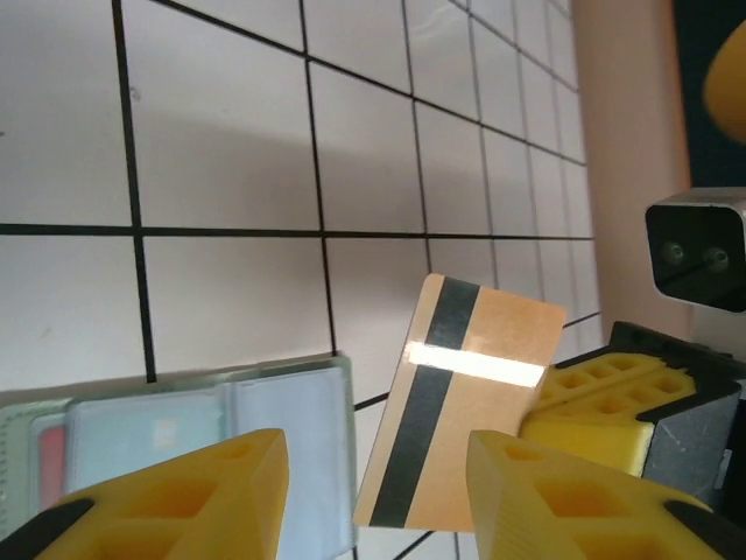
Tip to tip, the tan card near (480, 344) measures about 8.4 cm.
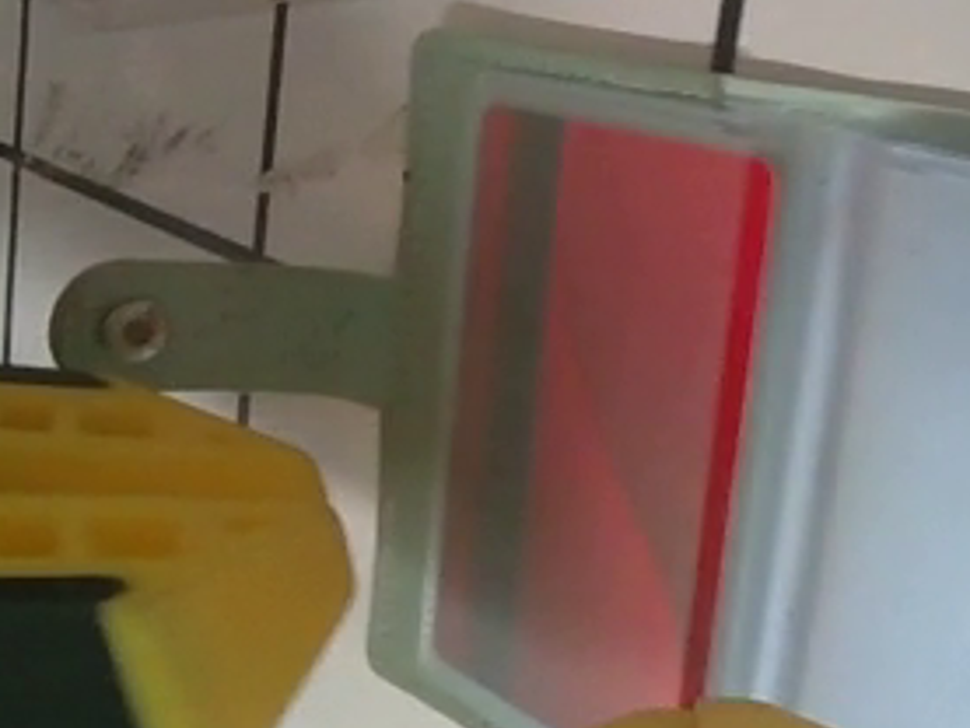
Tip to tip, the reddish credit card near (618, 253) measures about 8.6 cm.
